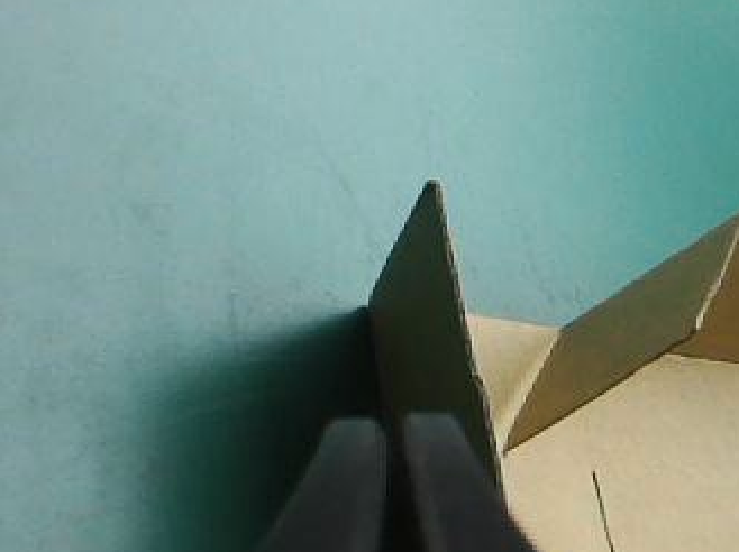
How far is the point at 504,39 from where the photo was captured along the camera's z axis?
549mm

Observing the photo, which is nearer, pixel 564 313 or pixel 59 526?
pixel 59 526

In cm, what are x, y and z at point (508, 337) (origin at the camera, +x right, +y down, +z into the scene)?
(5.6, 2.5, 44.8)

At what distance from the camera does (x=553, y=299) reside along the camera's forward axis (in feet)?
1.595

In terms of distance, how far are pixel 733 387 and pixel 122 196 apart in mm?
296

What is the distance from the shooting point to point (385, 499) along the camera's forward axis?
0.331 ft

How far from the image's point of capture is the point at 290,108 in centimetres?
43.2

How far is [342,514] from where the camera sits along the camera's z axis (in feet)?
0.312

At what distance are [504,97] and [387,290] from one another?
0.174 meters

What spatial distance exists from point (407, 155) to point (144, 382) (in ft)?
0.556

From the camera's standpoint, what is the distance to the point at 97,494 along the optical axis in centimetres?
31.9

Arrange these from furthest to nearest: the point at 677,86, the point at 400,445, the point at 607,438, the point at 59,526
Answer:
1. the point at 677,86
2. the point at 607,438
3. the point at 59,526
4. the point at 400,445

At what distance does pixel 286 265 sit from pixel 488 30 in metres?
0.208

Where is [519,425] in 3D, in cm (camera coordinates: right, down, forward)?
(5.5, 5.4, 40.8)

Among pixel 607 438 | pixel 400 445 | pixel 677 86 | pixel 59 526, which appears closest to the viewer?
pixel 400 445

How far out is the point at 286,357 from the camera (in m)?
0.381

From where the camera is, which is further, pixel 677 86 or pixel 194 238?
pixel 677 86

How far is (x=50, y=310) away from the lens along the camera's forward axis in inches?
13.10

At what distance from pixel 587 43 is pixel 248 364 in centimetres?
31.9

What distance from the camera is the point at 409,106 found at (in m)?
0.479

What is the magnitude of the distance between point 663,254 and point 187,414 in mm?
297

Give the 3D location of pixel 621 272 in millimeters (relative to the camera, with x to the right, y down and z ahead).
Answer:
(120, -2, 527)

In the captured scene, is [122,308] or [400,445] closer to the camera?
[400,445]
